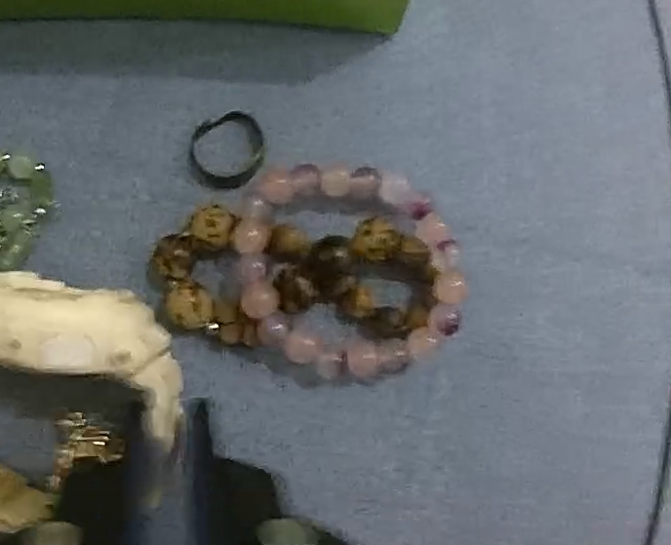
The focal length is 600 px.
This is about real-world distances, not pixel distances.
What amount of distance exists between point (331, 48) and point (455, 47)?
40mm

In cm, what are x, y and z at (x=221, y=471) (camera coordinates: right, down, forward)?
(-1.9, 3.5, 9.9)

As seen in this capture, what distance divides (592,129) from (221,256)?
0.403 feet

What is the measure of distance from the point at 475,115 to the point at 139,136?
97mm

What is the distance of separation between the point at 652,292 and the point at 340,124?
108 mm

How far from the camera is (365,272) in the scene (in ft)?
0.51

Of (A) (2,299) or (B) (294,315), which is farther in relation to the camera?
(B) (294,315)

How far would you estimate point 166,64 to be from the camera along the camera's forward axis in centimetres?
15.9

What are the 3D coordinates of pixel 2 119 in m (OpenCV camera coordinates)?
(-0.094, -0.045, 0.149)

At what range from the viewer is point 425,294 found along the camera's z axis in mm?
154

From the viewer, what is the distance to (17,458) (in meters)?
0.13

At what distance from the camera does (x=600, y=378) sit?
0.523 ft

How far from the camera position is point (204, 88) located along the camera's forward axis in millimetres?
160

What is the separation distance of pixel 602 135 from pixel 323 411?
4.80 inches

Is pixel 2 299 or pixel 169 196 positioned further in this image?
pixel 169 196

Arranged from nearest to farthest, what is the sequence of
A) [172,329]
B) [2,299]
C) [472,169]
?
[2,299] < [172,329] < [472,169]

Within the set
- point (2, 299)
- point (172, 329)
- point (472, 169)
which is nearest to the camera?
point (2, 299)

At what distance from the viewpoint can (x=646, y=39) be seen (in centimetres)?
19.0

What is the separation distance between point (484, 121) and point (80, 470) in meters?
0.14

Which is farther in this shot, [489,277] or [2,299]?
[489,277]

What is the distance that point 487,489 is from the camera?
14.8cm

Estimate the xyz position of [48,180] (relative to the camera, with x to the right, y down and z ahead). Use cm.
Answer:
(-7.6, -2.5, 14.6)

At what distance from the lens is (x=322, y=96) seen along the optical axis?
16.4 cm
